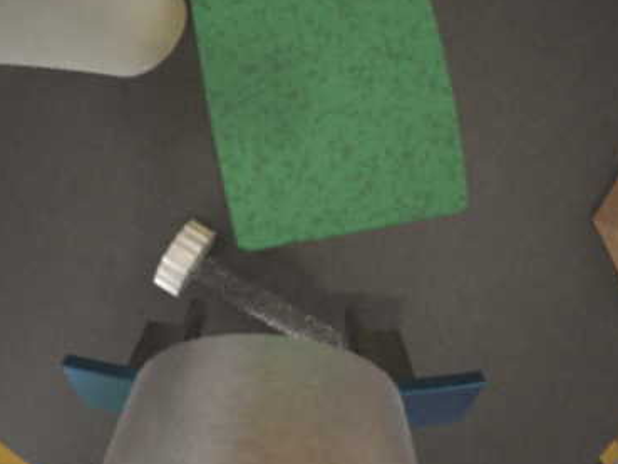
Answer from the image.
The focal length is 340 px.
**Question:** From where this photo was taken, how far away is the spot at column 550, row 190, in inches? Digits only.
**Answer:** 5.3

**Question:** Tell me: the bolt located at column 235, row 288 or the sponge located at column 322, row 72, which is nearer the camera?
**Answer:** sponge

**Question:** what is distance of the spot at column 330, row 282 to the camera
[inches] Digits only.
**Answer:** 5.6

**Question:** Depth reading at the spot at column 575, row 186, in inches? Digits only.
**Answer:** 5.3

**Question:** From where this photo was taken, how far away is the spot at column 394, row 335, in inches? Digits only.
**Answer:** 4.5

**Question:** How far back from the lens is the spot at column 82, row 208, in inches? Digits only.
**Answer:** 5.3

**Question:** Does the gap between the lens and the spot at column 148, row 86 exceed 2 in? Answer yes or no.
**Answer:** yes

**Question:** I need the actual distance from the spot at column 148, row 86 to the bolt located at column 235, row 288, not the on-screen one. [inches] Digits only.
**Answer:** 3.6

